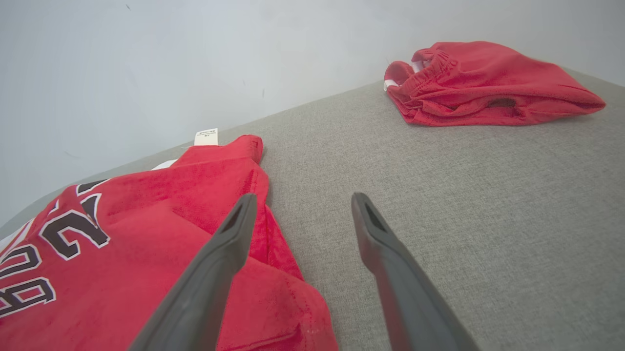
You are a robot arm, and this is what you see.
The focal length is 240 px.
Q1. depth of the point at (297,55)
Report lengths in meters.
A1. 0.507 m

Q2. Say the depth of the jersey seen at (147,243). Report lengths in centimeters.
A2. 18.4 cm

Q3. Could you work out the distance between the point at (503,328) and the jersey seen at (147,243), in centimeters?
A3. 23.4 cm

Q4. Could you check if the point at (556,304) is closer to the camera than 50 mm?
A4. No

